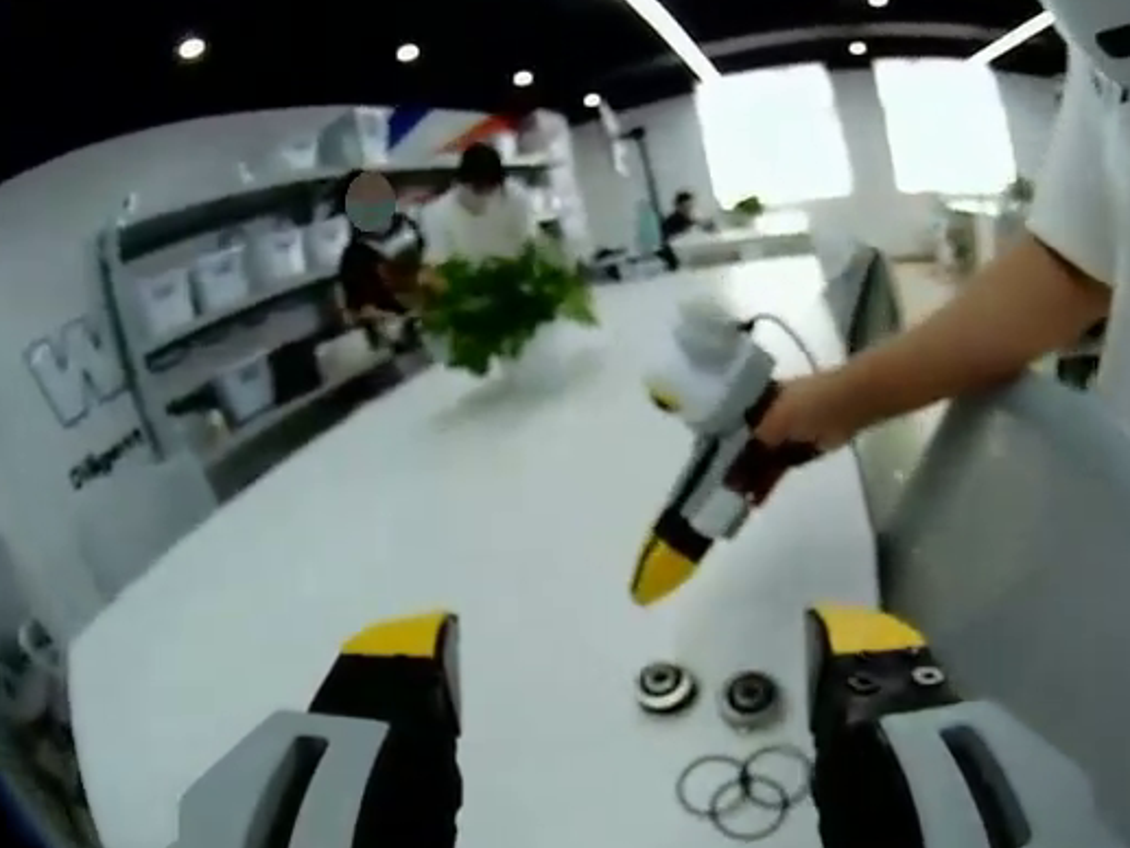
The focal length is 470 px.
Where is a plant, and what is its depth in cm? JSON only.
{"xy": [490, 304], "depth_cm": 82.3}
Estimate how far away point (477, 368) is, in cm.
90.4
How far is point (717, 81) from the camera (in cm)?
423.4
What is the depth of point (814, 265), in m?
1.559
